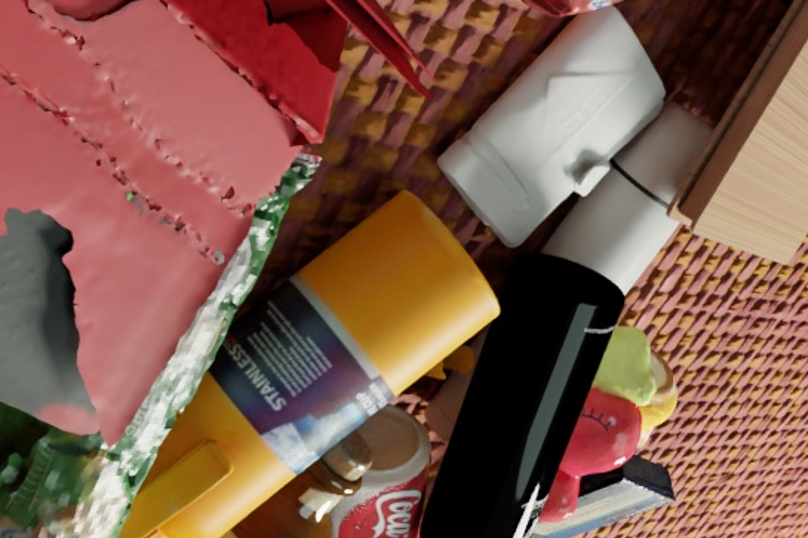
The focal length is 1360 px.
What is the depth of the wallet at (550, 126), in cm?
67.5
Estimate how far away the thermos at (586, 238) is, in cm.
75.7
